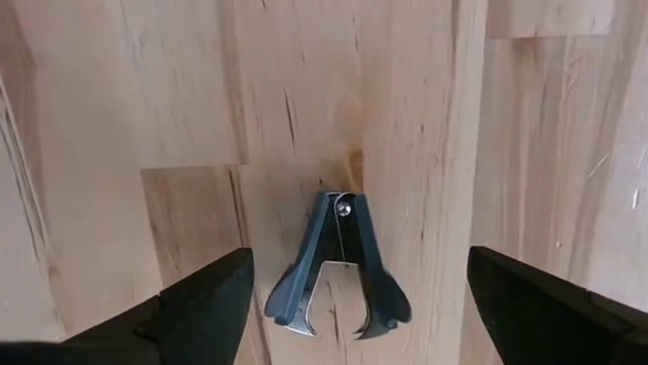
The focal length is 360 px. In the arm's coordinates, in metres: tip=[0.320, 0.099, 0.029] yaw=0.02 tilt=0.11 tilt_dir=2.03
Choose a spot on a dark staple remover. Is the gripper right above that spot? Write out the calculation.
Dark staple remover: pixel (340, 236)
Where the gripper would land: (362, 230)
Error right in the image ≈ -0.008 m
Error up in the image ≈ -0.002 m
Image right, in the arm's axes = (cos(yaw), sin(yaw)) = (cos(0.02), sin(0.02)) = (1.000, 0.020)
Image up, in the arm's axes = (-sin(yaw), cos(yaw)) = (-0.020, 1.000)
Move = error right × image right + error up × image up = -0.008 × (1.000, 0.020) + (-0.002) × (-0.020, 1.000) = (-0.008, -0.002) m
Target = tip + move = (0.320, 0.099) + (-0.008, -0.002) = (0.312, 0.097) m
Length of the move = √((-0.008)² + (-0.002)²) = 0.008 m
Lined up (within 0.02 m)? 0.008 < 0.02, so yes
